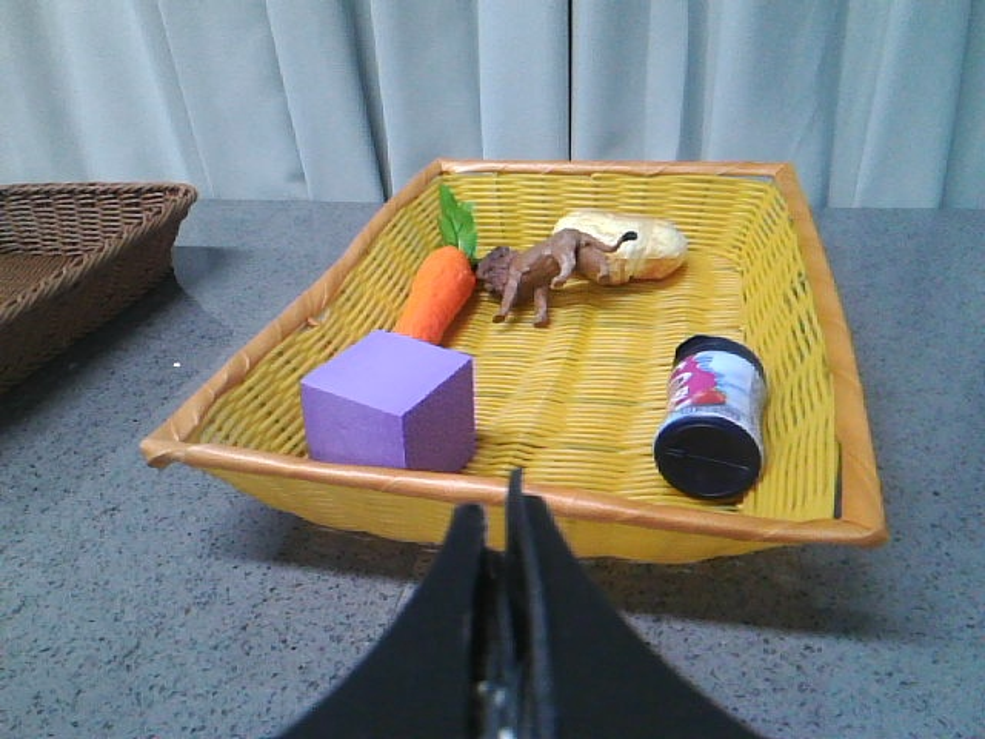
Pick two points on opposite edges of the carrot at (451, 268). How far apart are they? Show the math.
Real span ≈ 3.6 cm
Edge pixels: (424, 260), (474, 276)
Span in the image = √((474 − 424)² + (276 − 260)²) = 52 px
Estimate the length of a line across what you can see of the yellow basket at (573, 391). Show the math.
Real span ≈ 29.8 cm
Edge pixels: (232, 358), (855, 363)
Span in the image = √((855 − 232)² + (363 − 358)²) = 623 px
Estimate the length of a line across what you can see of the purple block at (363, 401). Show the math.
Real span ≈ 8.2 cm
Edge pixels: (302, 401), (473, 401)
Span in the image = 473 − 302 = 171 px
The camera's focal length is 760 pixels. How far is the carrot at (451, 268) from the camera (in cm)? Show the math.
Depth = focal length × real span ÷ span in the image = 760 × 3.6 ÷ 52 = 52.6 cm
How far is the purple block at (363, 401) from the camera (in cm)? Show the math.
Depth = focal length × real span ÷ span in the image = 760 × 8.2 ÷ 171 = 36.4 cm
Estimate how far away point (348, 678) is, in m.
0.071
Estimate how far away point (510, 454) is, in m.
0.397
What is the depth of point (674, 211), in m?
0.586
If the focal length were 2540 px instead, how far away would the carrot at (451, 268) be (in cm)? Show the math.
Depth = focal length × real span ÷ span in the image = 2540 × 3.6 ÷ 52 = 175.8 cm
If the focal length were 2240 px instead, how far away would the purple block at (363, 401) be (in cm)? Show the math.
Depth = focal length × real span ÷ span in the image = 2240 × 8.2 ÷ 171 = 107.4 cm
